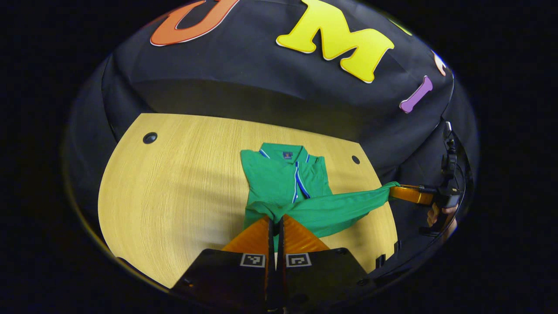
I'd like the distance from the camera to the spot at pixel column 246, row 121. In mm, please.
481 millimeters.
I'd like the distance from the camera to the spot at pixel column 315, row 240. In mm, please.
84 millimeters.
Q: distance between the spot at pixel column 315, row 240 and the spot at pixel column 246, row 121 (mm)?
476 millimeters.
